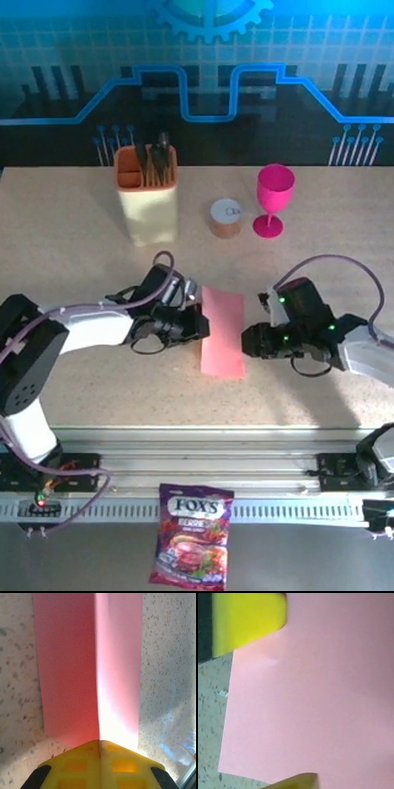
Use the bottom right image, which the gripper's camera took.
the camera and the point at (389, 668) more than 0.2 metres apart?
Answer: no
Depth of the point at (198, 683) from the viewer?
Answer: 0.257 metres
What depth does the camera see the point at (205, 644) at?
Answer: 0.132 metres
how far past the point at (252, 618) is the point at (203, 698), depth-wise
Answer: 0.115 metres
How far away from the viewer does the paper seen at (362, 615) sit?
Answer: 0.150 metres
Under 0.3 metres from the camera, the point at (376, 742)?
Answer: yes
Let me check the distance from the paper seen at (362, 615) to the point at (376, 742).
Answer: 0.062 metres
Camera distance of the point at (371, 729)?
Answer: 0.158 metres
